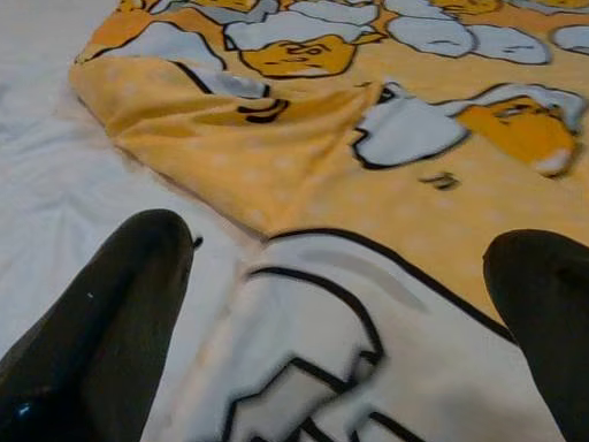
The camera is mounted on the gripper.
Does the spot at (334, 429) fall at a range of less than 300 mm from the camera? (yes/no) Yes
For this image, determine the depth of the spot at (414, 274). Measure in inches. 9.8 in
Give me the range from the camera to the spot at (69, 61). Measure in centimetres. 48.7 cm
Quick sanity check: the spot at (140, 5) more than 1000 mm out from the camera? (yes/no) No
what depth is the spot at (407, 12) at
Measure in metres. 0.640 m
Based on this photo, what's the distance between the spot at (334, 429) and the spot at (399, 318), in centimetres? 6.1 cm
